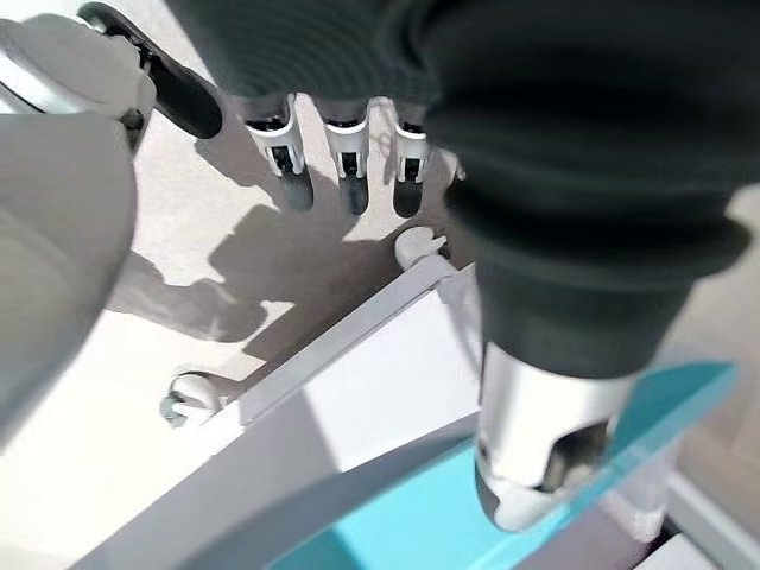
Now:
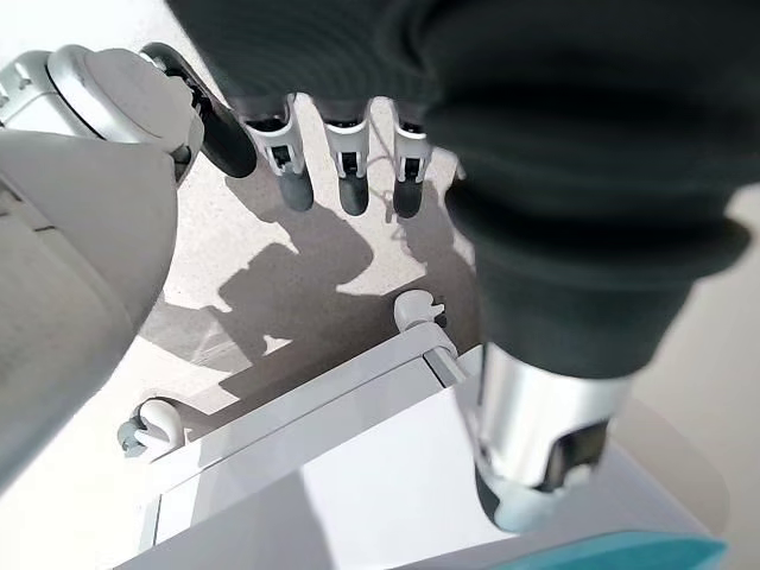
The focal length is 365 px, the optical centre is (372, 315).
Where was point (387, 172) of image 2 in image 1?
hidden
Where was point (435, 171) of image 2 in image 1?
hidden
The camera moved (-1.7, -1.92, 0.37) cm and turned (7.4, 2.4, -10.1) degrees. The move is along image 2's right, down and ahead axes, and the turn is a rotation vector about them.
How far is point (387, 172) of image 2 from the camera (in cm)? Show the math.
In image 1: hidden, so can't triangulate
Estimated depth ≈ 71.2 cm
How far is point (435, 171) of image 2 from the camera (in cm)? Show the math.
In image 1: hidden, so can't triangulate
Estimated depth ≈ 73.0 cm
